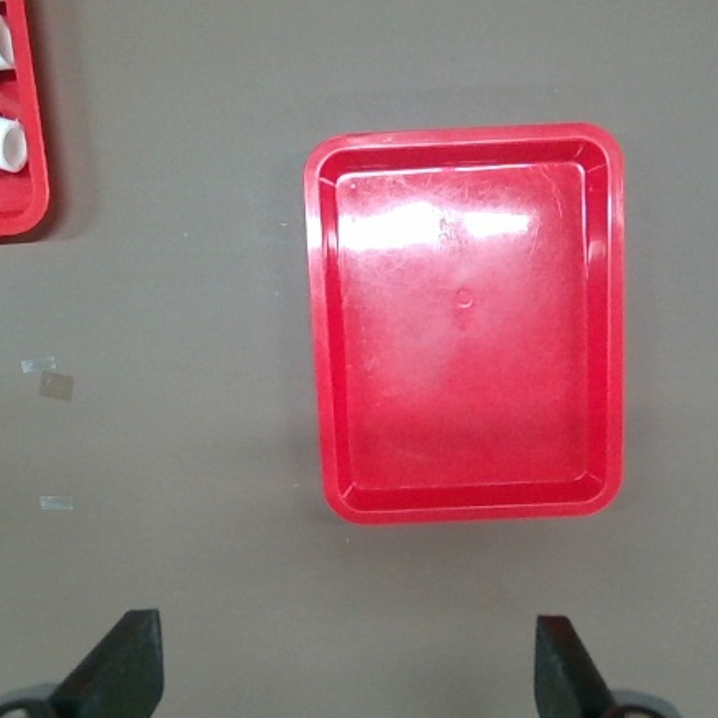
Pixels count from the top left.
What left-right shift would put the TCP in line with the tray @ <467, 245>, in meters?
0.076 meters right
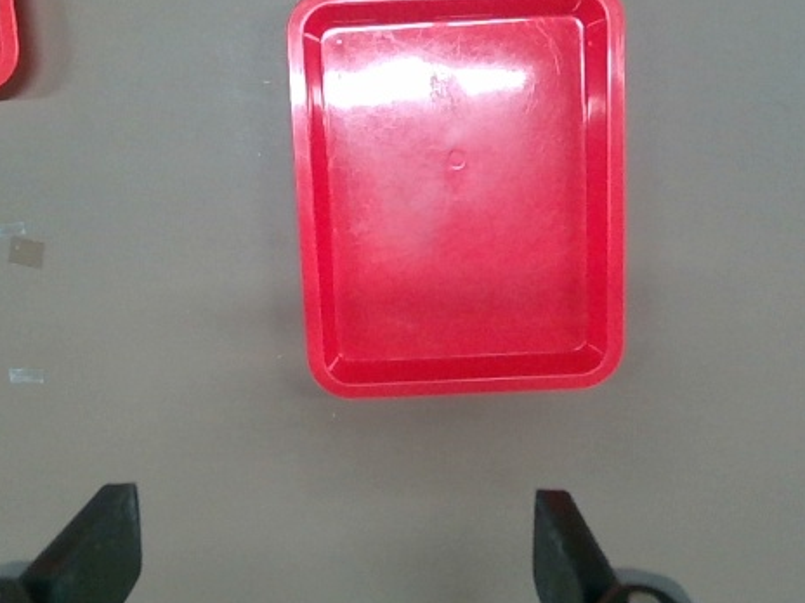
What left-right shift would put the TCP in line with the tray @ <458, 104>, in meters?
0.073 meters right
